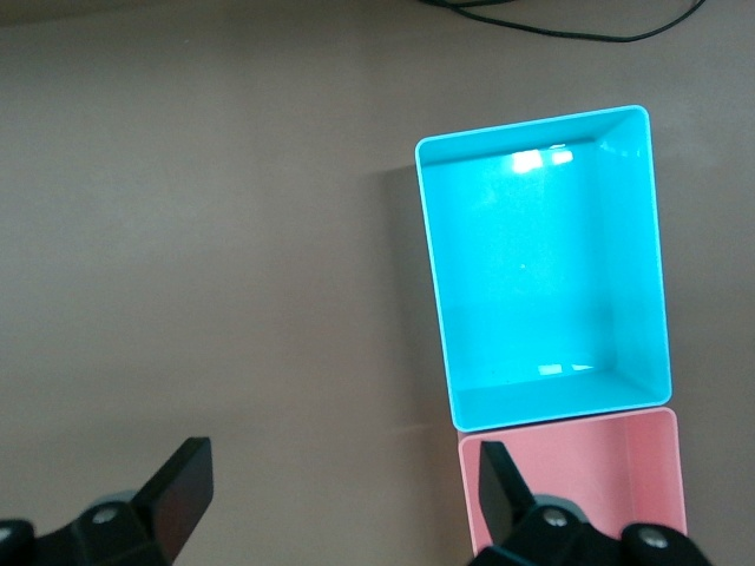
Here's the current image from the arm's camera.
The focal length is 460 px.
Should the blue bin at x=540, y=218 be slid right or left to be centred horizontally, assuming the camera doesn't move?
Left.

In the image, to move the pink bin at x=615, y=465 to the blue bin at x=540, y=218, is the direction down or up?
Up.

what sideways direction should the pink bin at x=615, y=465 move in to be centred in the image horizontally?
Left.

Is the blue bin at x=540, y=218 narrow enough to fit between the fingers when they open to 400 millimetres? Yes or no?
Yes.

